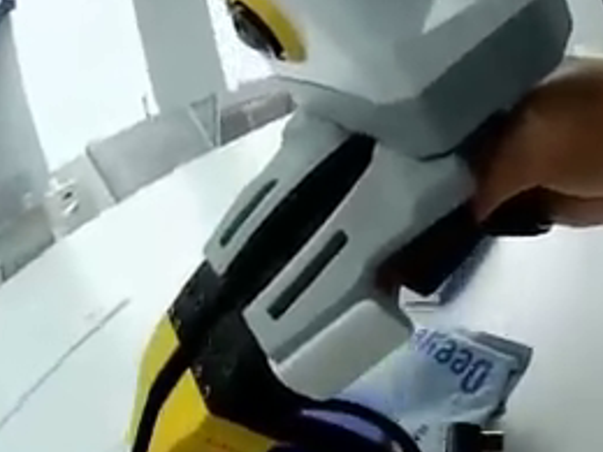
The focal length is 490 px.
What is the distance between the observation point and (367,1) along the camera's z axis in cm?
8.8

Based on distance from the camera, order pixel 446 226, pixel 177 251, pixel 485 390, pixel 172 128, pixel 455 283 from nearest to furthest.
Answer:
pixel 446 226, pixel 485 390, pixel 455 283, pixel 177 251, pixel 172 128

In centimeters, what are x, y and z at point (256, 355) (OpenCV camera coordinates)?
(-1.2, 3.1, 12.1)

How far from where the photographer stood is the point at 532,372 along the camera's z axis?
0.666 ft

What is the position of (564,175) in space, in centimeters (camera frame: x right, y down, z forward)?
(7.0, -1.6, 12.1)

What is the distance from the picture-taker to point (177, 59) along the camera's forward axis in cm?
299.4

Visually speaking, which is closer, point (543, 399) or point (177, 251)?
point (543, 399)

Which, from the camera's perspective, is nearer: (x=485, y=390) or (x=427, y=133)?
(x=427, y=133)

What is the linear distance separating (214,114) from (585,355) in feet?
7.127

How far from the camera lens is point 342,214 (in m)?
0.123

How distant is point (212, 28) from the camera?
9.084 feet

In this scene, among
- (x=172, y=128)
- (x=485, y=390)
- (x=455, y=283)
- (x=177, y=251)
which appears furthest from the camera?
(x=172, y=128)

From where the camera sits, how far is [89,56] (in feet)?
11.286

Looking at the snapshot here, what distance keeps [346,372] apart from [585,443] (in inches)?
4.51

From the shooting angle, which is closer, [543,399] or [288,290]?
[288,290]

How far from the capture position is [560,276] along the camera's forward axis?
0.269 meters

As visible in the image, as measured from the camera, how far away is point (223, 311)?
0.153 meters

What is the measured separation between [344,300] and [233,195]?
2.132 feet

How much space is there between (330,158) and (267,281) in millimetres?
40

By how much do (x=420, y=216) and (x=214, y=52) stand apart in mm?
2970

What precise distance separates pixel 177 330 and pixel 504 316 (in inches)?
7.04

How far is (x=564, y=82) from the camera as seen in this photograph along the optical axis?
0.115m

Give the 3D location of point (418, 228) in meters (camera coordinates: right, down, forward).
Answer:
(0.026, 0.000, 0.110)
